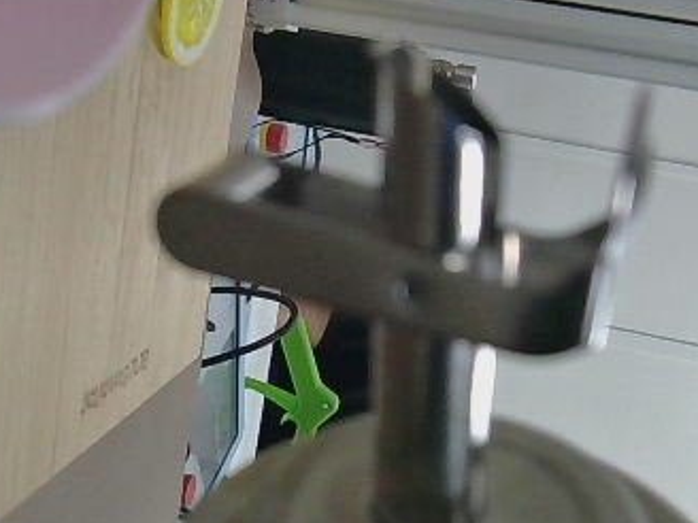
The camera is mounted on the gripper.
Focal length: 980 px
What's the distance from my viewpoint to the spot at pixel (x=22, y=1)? 0.090 m
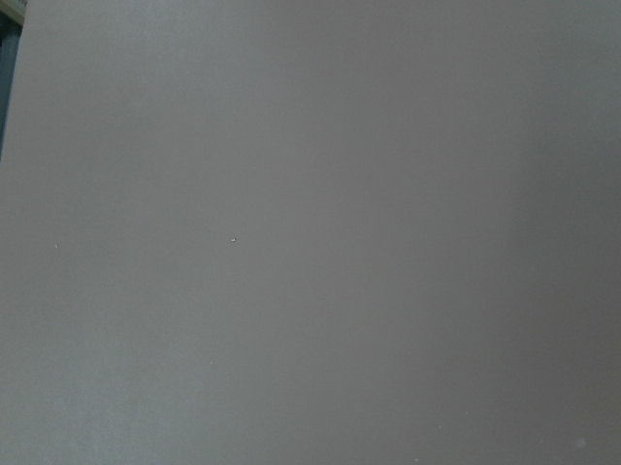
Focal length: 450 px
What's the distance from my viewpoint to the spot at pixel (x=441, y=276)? 0.383 m
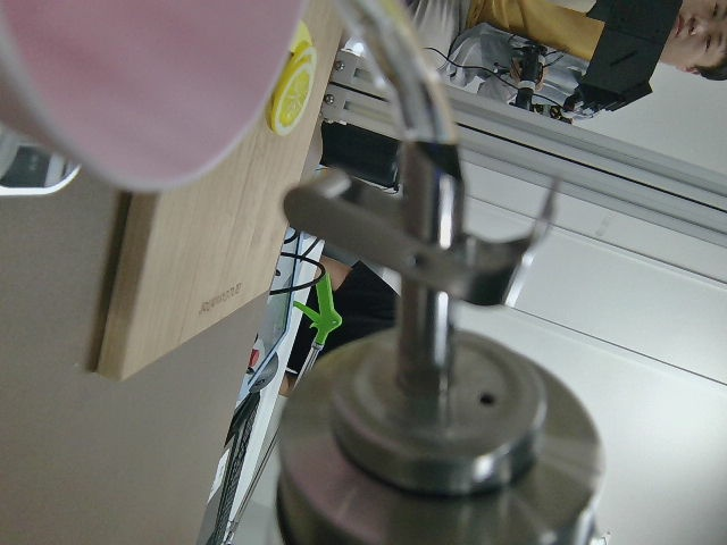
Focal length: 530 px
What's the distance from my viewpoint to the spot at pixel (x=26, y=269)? 0.228 m
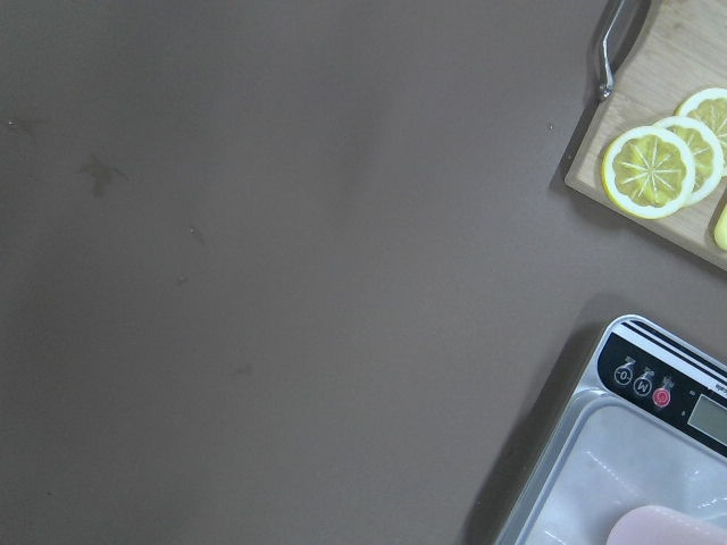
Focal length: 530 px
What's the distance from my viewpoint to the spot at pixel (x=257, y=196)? 0.330 m
